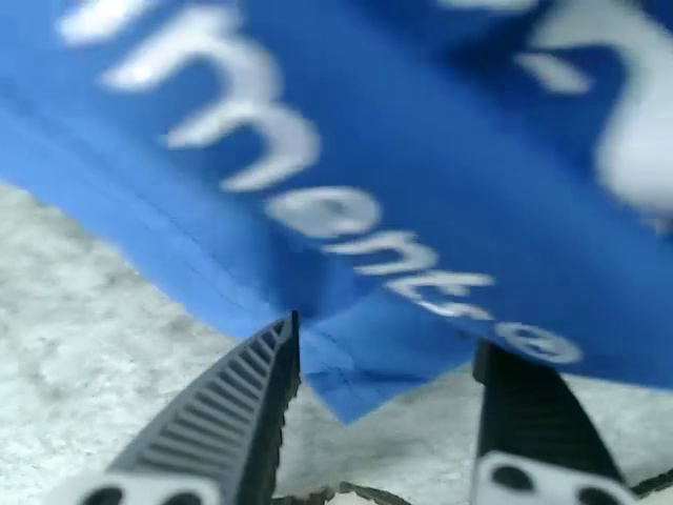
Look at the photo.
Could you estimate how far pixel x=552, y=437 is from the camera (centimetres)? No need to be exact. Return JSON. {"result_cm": 8}
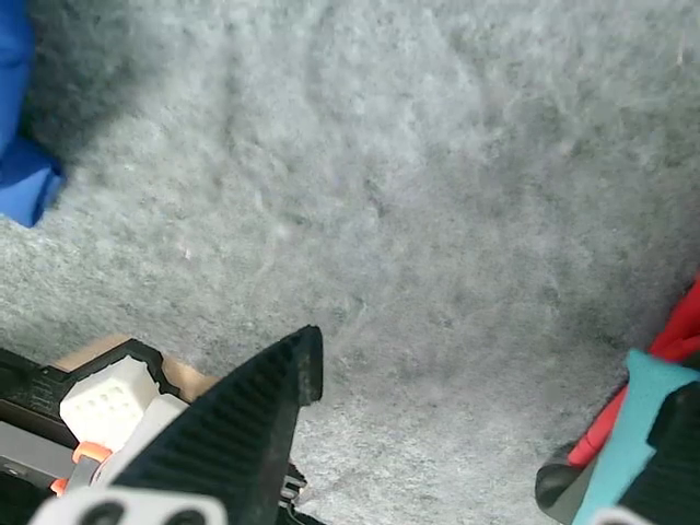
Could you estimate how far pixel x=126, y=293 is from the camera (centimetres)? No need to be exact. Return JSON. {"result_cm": 21}
